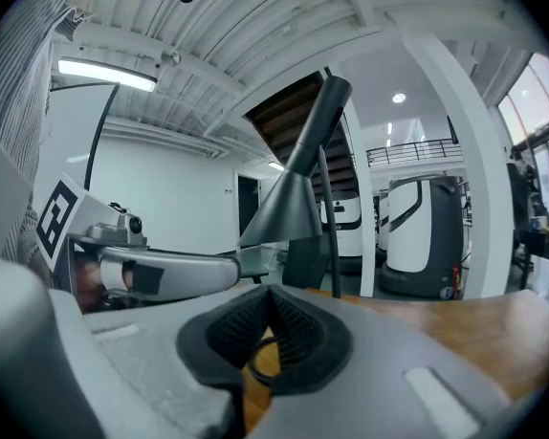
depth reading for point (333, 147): 7.0 ft
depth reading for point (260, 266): 8.4 ft
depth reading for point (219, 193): 10.5 ft
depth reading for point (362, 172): 3.2 ft
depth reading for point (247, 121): 6.6 ft
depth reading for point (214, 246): 10.1 ft
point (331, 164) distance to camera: 7.9 ft
